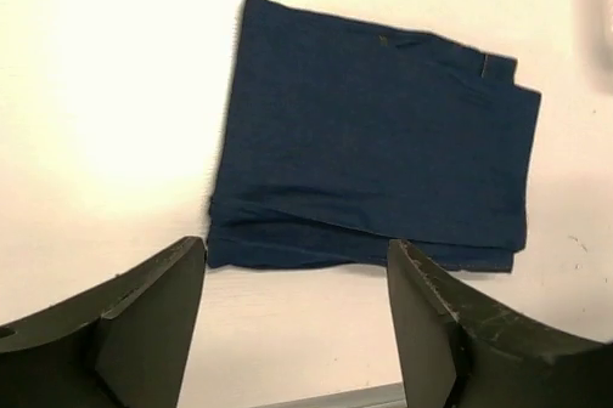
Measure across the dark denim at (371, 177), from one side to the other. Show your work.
Physical span ≈ 24.7 cm
Opposite edges: (363, 262), (387, 27)
Apparent span = √((387 − 363)² + (262 − 27)²) = 236 px
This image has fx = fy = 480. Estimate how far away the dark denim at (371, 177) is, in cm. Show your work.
Distance = focal length × physical span / apparent span = 480 × 24.7 / 236 = 50.2 cm
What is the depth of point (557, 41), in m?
0.571
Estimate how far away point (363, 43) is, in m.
0.495
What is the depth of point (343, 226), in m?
0.479
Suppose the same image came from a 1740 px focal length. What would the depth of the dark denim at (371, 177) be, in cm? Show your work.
Distance = focal length × physical span / apparent span = 1740 × 24.7 / 236 = 182.1 cm
